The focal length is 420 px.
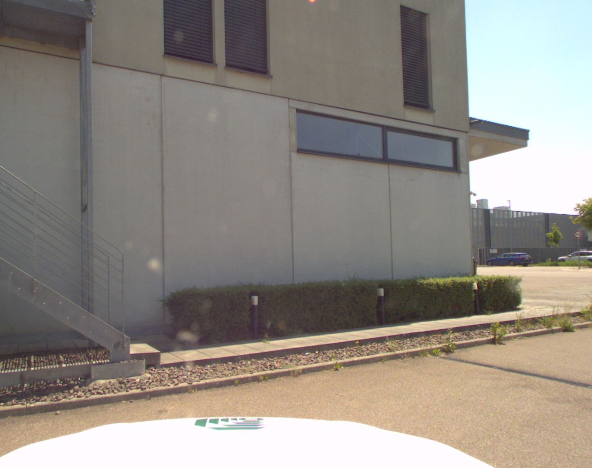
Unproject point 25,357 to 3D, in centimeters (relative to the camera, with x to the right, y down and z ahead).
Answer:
(-345, 155, 483)

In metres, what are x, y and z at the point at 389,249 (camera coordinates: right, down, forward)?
(2.16, 0.40, 10.94)

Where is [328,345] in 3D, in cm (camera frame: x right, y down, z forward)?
(44, 174, 678)

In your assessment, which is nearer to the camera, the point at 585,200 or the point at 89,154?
the point at 89,154

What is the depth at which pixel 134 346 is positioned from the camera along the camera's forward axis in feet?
17.5

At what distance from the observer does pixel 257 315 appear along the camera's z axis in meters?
7.52

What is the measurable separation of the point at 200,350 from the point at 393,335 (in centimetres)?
350

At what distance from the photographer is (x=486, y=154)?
1554 cm

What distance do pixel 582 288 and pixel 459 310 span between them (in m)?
11.1

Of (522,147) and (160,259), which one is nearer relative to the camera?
(160,259)

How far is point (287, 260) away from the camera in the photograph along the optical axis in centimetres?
925

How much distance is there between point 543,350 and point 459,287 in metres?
3.02

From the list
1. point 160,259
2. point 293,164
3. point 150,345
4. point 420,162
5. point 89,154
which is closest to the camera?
point 150,345

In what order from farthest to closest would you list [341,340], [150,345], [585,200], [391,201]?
1. [585,200]
2. [391,201]
3. [341,340]
4. [150,345]

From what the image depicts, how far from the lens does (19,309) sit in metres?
6.12

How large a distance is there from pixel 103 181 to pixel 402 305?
6430mm

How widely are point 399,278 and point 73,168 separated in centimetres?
788

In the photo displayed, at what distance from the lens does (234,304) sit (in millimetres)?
7117

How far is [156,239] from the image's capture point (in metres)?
7.60

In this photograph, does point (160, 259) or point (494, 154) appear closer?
point (160, 259)

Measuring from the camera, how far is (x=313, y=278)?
9577 millimetres

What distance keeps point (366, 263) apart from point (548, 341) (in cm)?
372

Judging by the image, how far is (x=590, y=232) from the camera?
4122 cm
